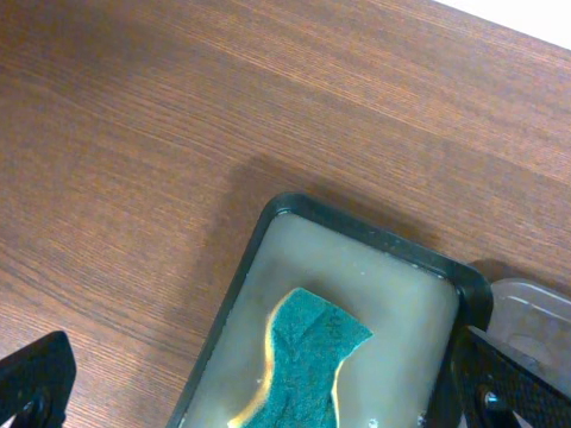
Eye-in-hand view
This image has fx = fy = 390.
**Question:** Find a sponge and give the pixel.
**Answer:** 308,356

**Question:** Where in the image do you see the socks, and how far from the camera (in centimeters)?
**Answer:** Not in view.

**Question:** Pixel 87,169 is how far from the camera in centimeters? Digits only.
**Answer:** 33.2

**Question:** Depth estimate for pixel 451,212, please. Report lengths in centimeters. Digits only.
**Answer:** 35.7

